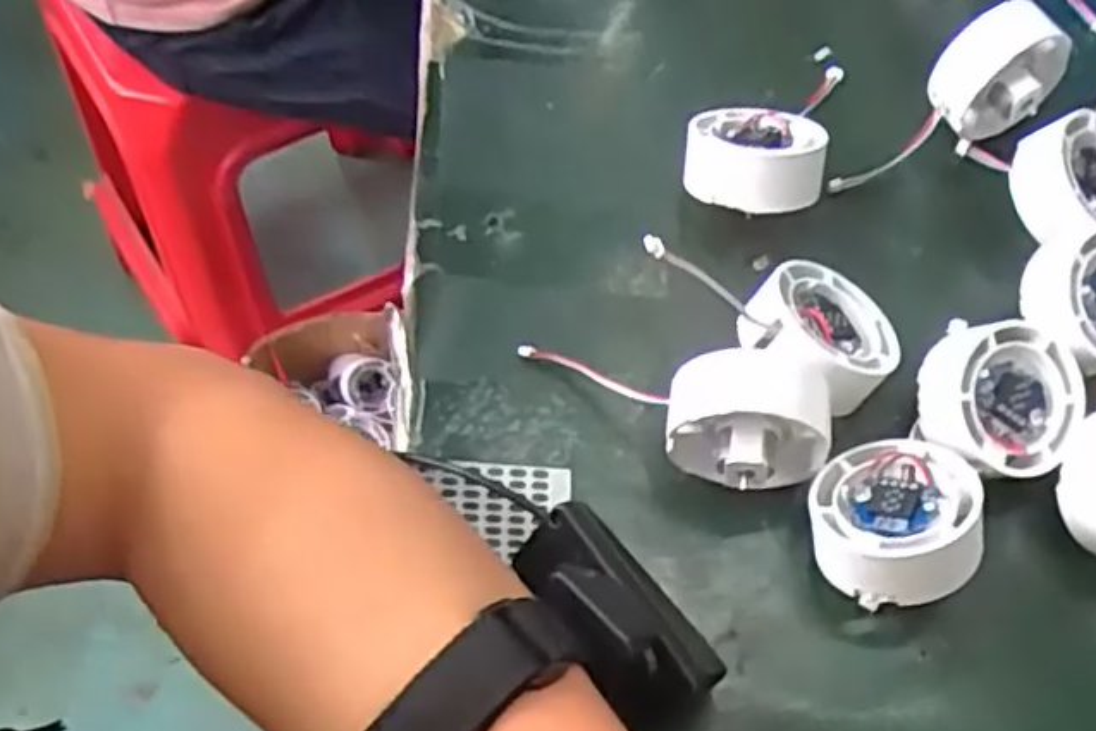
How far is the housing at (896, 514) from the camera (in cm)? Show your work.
Edges: (810, 525), (983, 525)
Real span ≈ 5.8 cm
Span in the image = 983 - 810 = 173 px
Focal length ≈ 1010 px
Depth = focal length × real span / span in the image = 1010 × 5.8 / 173 = 33.9 cm
